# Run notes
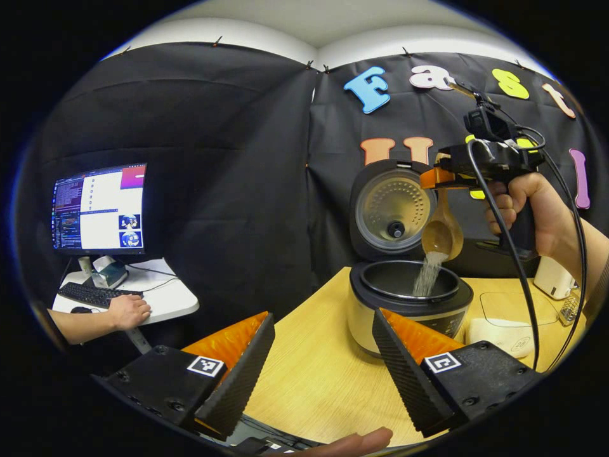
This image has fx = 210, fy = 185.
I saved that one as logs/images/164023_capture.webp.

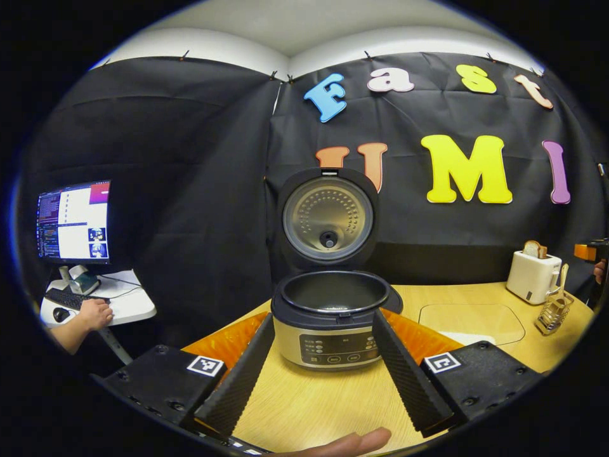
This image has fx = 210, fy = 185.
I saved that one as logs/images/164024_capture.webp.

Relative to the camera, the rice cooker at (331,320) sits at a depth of 228 mm.
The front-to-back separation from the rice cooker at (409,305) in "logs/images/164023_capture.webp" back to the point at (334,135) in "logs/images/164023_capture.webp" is 626 mm.
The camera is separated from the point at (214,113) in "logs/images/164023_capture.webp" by 653 mm.
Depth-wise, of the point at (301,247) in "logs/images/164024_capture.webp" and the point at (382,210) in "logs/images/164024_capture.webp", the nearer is the point at (301,247) in "logs/images/164024_capture.webp".
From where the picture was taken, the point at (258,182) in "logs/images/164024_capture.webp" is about 936 mm away.
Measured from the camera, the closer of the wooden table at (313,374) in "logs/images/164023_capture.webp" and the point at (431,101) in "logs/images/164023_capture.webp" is the wooden table at (313,374) in "logs/images/164023_capture.webp".
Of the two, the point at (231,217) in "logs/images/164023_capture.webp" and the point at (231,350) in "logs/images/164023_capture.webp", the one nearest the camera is the point at (231,350) in "logs/images/164023_capture.webp".
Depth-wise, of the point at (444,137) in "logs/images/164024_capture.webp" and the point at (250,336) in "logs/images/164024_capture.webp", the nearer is the point at (250,336) in "logs/images/164024_capture.webp".
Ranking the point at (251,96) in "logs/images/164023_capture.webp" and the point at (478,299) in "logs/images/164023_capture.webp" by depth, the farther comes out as the point at (251,96) in "logs/images/164023_capture.webp".
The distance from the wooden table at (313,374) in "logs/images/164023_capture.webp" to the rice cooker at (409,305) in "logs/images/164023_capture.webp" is 195 mm.
